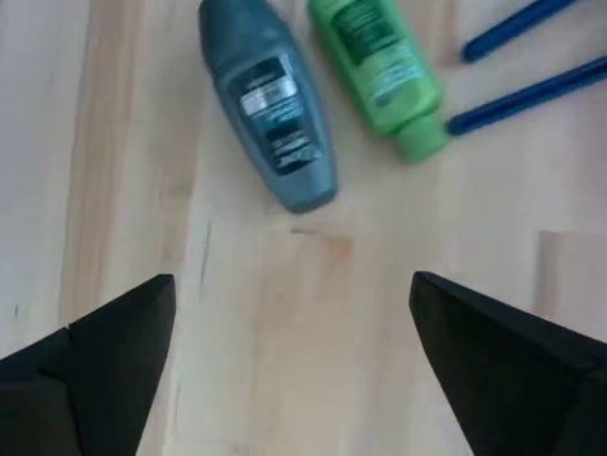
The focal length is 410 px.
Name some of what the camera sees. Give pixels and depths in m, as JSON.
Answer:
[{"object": "bright green tube", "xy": [378, 63], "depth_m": 0.196}, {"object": "grey oval bottle", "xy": [268, 103], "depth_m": 0.187}]

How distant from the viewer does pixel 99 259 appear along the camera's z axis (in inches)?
8.79

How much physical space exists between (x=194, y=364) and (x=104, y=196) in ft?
0.35

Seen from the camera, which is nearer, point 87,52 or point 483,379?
point 483,379

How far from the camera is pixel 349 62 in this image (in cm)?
20.1

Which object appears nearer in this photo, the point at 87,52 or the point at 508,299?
the point at 508,299

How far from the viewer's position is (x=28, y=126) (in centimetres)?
23.2

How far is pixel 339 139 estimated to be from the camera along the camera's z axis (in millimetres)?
221

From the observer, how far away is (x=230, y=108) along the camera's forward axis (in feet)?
0.62

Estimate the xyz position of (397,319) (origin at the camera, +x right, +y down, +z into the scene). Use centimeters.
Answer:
(4.7, 4.6, 21.2)

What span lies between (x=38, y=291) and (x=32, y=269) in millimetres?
14

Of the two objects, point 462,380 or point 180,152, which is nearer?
point 462,380

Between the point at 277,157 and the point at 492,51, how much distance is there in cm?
12.6

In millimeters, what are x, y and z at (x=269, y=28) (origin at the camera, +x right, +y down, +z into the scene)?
(-16, -91, 186)

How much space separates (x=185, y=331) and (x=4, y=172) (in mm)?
147

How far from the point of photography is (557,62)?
8.58 inches

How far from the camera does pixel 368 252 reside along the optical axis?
0.708 feet

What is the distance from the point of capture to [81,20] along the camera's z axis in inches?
9.27
